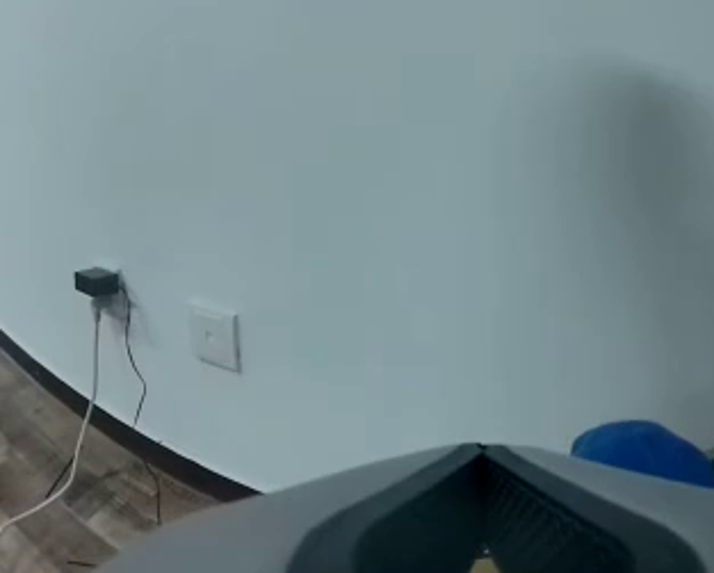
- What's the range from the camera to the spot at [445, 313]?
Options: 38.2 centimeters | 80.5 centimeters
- 38.2 centimeters
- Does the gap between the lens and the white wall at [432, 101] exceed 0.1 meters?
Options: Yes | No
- Yes
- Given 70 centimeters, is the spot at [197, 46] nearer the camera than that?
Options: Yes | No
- Yes
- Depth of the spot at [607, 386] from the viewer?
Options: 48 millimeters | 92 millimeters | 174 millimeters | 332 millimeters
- 332 millimeters
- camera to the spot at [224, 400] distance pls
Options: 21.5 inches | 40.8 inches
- 21.5 inches
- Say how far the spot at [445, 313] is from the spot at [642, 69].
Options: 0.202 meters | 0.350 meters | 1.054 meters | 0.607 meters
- 0.350 meters
